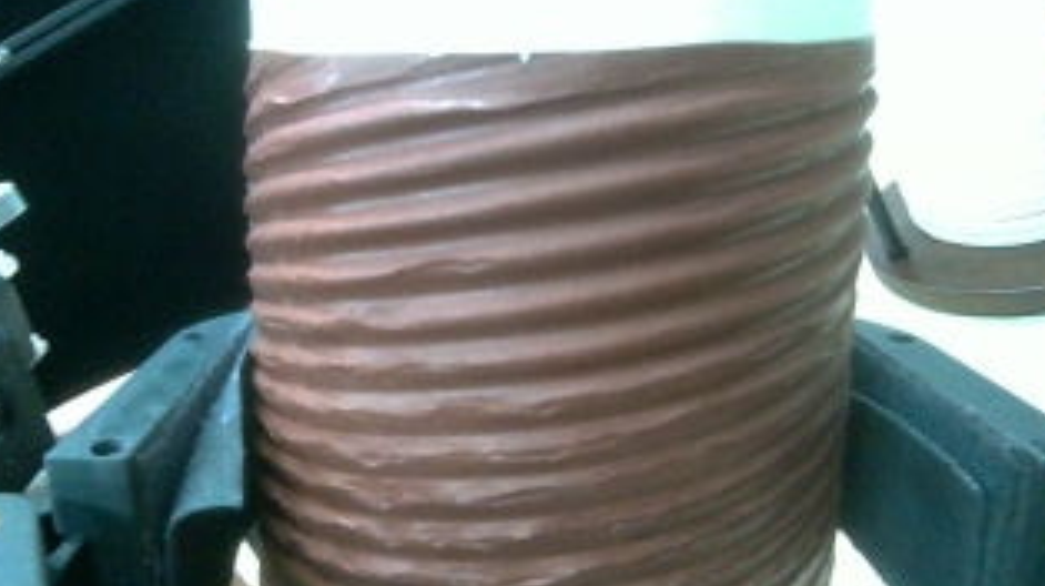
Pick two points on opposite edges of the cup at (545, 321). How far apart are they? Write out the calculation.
Real size ~ 6.0 cm
Endpoints: (254, 321), (850, 321)
Size in the image = 850 - 254 = 596 px
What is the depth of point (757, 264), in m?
0.063
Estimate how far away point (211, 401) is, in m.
0.078
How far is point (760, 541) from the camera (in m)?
0.069
